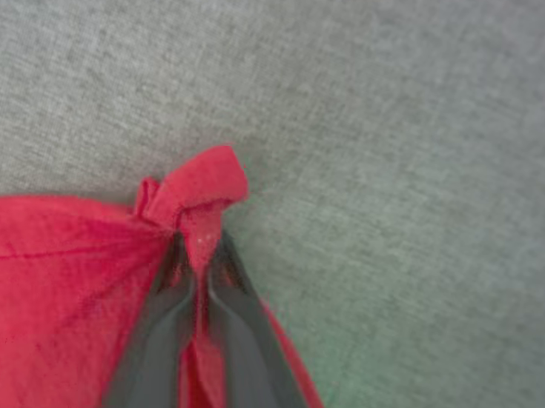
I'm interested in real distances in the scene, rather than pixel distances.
distance from pixel (396, 261) to pixel (350, 126):
3.2 centimetres
point-to-point distance pixel (534, 82)–pixel (419, 237):
3.9 centimetres
pixel (419, 237) distance from viewpoint:
8.7 centimetres
pixel (350, 126) camera range:
8.5 centimetres
